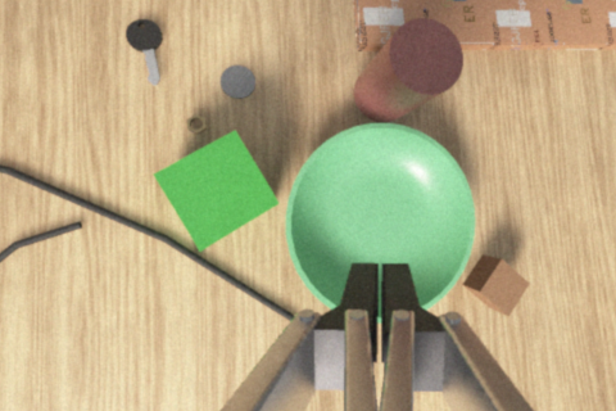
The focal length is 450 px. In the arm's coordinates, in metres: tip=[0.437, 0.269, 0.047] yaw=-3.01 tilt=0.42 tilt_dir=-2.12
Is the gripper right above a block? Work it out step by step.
Block: pixel (216, 190)
Where the gripper would land: (338, 257)
Offset right in the image: about -0.067 m
Offset up in the image: about 0.037 m
Image right, in the arm's axes = (cos(yaw), sin(yaw)) = (cos(-3.01), sin(-3.01)) = (-0.991, -0.131)
Image up, in the arm's axes = (-sin(yaw), cos(yaw)) = (0.131, -0.991)
Move = offset right * image right + offset up * image up = -0.067 * (-0.991, -0.131) + 0.037 * (0.131, -0.991) = (0.071, -0.028) m
Target = tip + move = (0.437, 0.269) + (0.071, -0.028) = (0.508, 0.241) m
Distance to move = sqrt(0.071^2 + (-0.028)^2) = 0.076 m
Lined up (within 0.02 m)? 0.076 >= 0.02, so no
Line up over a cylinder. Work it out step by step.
Cylinder: pixel (410, 69)
Where the gripper would land: (338, 257)
Offset right in the image: about 0.020 m
Offset up in the image: about 0.094 m
Image right, in the arm's axes = (cos(yaw), sin(yaw)) = (cos(-3.01), sin(-3.01)) = (-0.991, -0.131)
Image up, in the arm's axes = (-sin(yaw), cos(yaw)) = (0.131, -0.991)
Move = offset right * image right + offset up * image up = 0.020 * (-0.991, -0.131) + 0.094 * (0.131, -0.991) = (-0.008, -0.096) m
Target = tip + move = (0.437, 0.269) + (-0.008, -0.096) = (0.429, 0.173) m
Distance to move = sqrt((-0.008)^2 + (-0.096)^2) = 0.096 m
Already lined up (within 0.02 m)? 0.096 >= 0.02, so no
